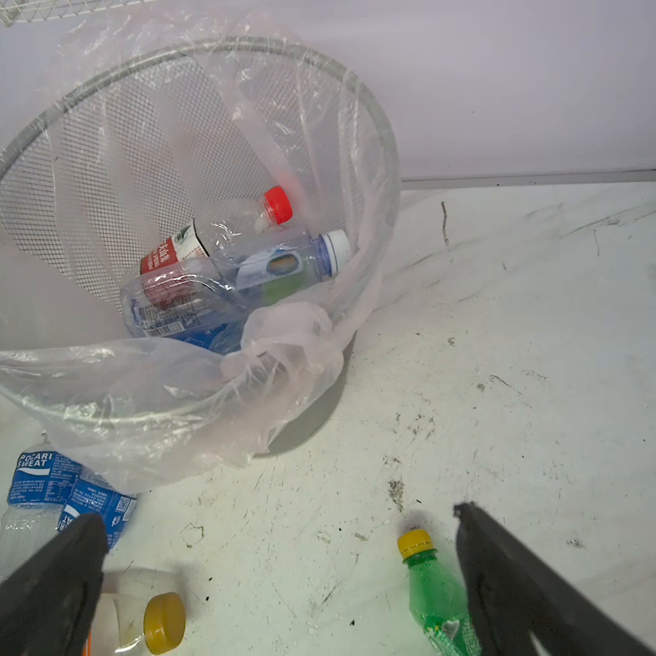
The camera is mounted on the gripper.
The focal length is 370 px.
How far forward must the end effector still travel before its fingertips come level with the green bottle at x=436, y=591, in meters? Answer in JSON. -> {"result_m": 0.112}
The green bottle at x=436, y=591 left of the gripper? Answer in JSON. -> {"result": false}
